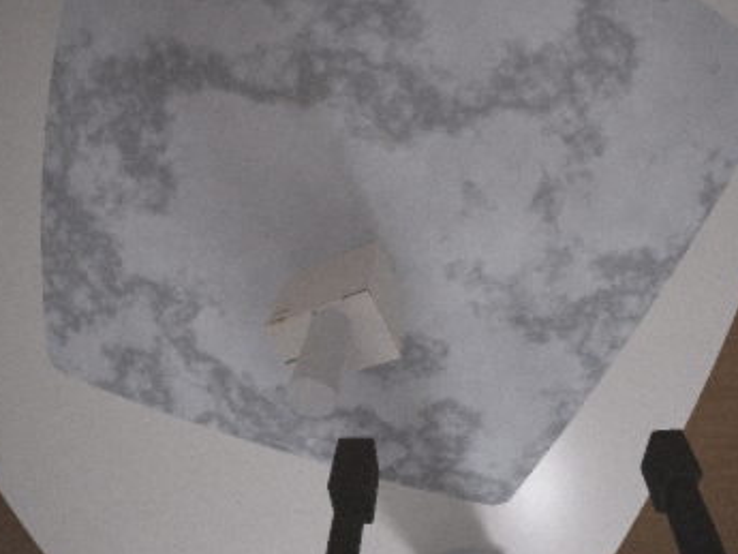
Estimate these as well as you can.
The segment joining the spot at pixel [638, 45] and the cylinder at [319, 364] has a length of 23 cm.
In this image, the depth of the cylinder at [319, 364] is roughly 22 cm.
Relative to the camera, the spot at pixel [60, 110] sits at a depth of 28 cm.
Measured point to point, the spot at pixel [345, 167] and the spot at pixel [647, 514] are 200 cm apart.
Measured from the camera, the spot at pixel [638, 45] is 23 cm away.
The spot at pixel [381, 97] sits 27 cm from the camera.
